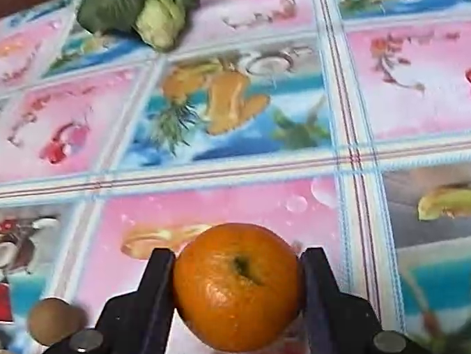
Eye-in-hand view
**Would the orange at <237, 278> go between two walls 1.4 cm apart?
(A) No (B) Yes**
(A) No

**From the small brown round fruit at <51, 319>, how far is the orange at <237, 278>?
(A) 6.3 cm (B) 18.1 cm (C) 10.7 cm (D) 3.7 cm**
(C) 10.7 cm

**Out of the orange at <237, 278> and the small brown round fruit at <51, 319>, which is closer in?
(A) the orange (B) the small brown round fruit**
(A) the orange

